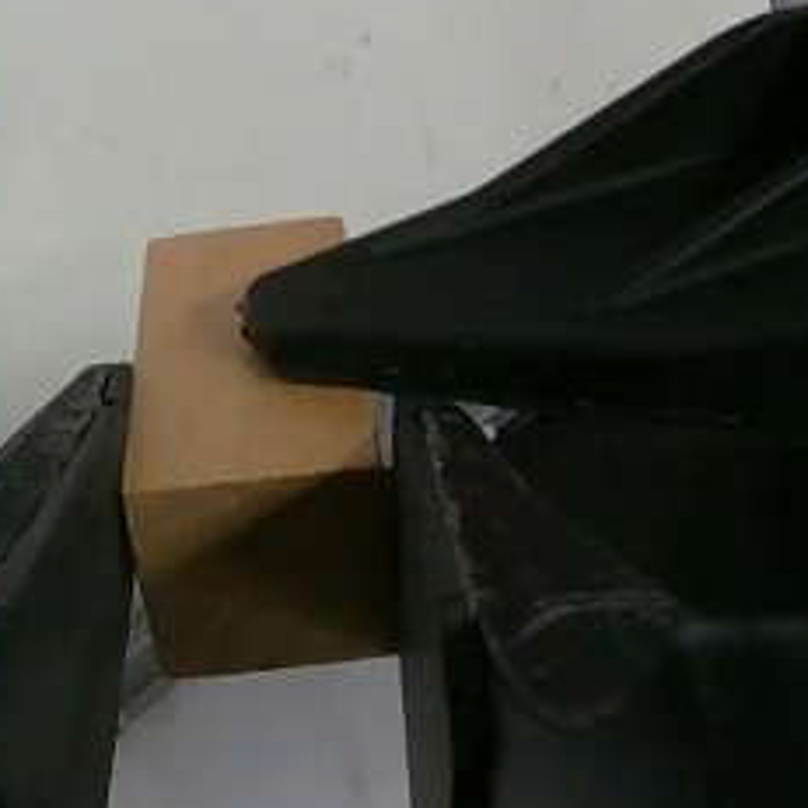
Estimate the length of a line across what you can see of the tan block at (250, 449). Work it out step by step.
Physical size ≈ 2.3 cm
Endpoints: (126, 467), (372, 432)
Size in pixels = √((372 − 126)² + (467 − 432)²) = 248 px
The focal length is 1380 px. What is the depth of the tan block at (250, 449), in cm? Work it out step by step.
Depth = focal length × physical size ÷ size in pixels = 1380 × 2.3 ÷ 248 = 12.8 cm
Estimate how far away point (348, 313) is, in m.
0.137
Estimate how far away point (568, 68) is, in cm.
59.1
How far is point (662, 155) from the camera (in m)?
0.160
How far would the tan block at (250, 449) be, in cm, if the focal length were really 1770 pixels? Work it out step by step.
Depth = focal length × physical size ÷ size in pixels = 1770 × 2.3 ÷ 248 = 16.4 cm
